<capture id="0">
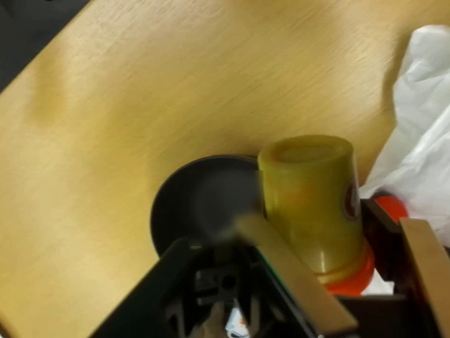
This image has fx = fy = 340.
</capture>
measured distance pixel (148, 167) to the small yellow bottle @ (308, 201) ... 32.7 centimetres
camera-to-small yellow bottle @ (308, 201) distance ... 12.7 centimetres
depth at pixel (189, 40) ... 36.9 centimetres
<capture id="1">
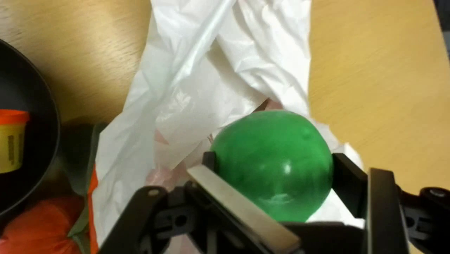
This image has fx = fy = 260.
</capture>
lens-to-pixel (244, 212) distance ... 8.9 centimetres
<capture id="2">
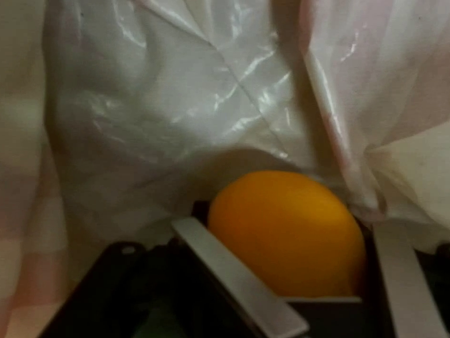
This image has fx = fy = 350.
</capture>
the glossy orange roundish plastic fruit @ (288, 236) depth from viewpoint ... 11.8 centimetres
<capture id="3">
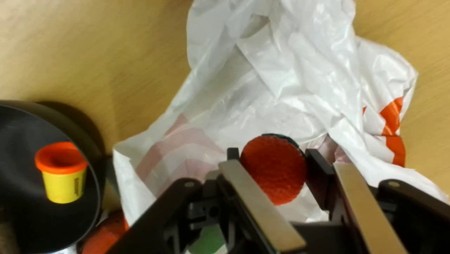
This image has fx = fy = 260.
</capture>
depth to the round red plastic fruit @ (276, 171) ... 14.7 centimetres
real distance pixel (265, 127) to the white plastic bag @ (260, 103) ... 3.0 centimetres
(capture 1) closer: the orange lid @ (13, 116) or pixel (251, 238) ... pixel (251, 238)
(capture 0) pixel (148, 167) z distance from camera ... 42.9 centimetres
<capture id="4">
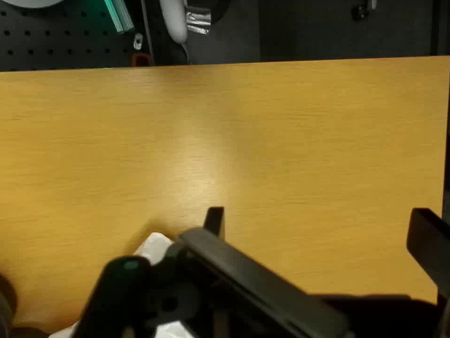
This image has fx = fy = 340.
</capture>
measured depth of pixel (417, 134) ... 51.8 centimetres
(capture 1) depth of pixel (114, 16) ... 29.6 centimetres
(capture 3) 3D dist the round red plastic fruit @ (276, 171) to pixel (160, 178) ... 18.1 centimetres
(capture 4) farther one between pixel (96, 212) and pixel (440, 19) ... pixel (440, 19)
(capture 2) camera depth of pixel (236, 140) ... 14.9 centimetres
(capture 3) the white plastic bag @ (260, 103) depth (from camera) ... 28.4 centimetres
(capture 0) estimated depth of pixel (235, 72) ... 37.0 centimetres
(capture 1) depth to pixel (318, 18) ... 39.0 centimetres
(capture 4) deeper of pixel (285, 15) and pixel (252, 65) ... pixel (285, 15)
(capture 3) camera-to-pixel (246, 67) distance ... 26.5 centimetres
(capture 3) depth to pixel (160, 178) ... 29.2 centimetres
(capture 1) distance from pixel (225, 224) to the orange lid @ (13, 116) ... 24.9 centimetres
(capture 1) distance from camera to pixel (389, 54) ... 44.7 centimetres
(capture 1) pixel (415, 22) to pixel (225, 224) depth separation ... 37.5 centimetres
